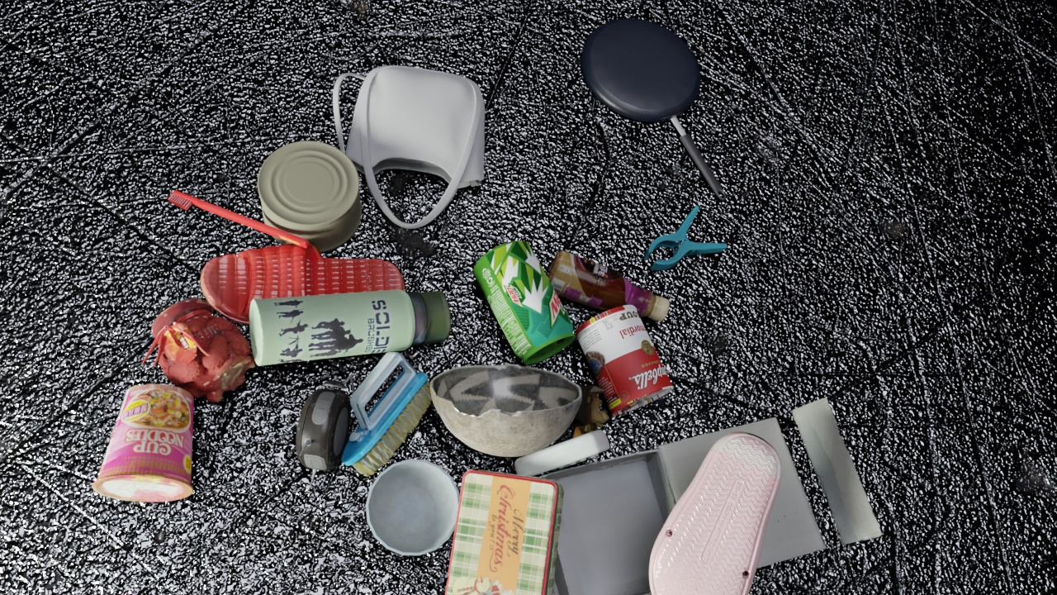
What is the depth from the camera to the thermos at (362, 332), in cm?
90.6
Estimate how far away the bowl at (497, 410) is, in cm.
89.0
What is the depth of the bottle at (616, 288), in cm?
101.8
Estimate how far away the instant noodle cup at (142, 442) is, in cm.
82.6
